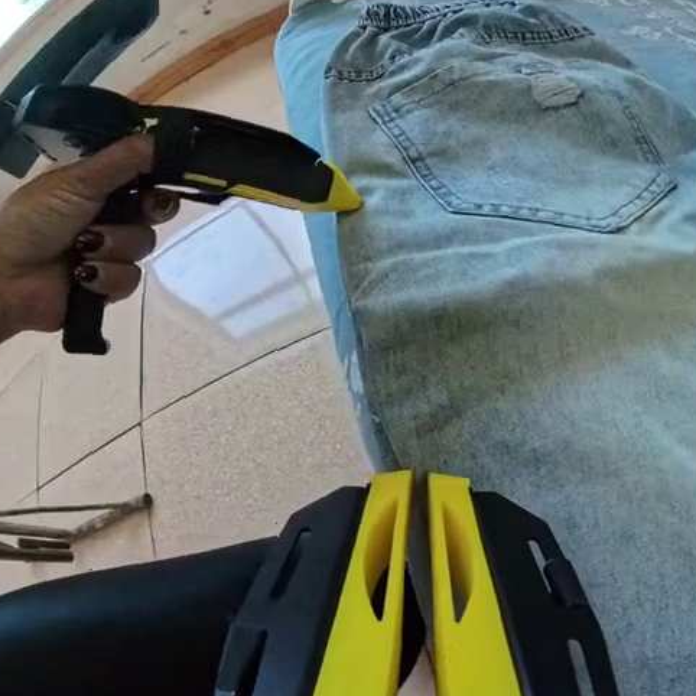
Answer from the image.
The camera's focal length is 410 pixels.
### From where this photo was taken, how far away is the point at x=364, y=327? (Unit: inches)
9.3 inches

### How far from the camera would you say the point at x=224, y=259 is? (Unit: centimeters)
134.7 centimeters

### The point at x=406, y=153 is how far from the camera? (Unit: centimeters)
31.6 centimeters

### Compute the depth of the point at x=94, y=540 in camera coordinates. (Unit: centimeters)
108.1 centimeters

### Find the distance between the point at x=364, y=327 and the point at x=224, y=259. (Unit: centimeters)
121.9 centimeters

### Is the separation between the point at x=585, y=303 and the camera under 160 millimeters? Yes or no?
no

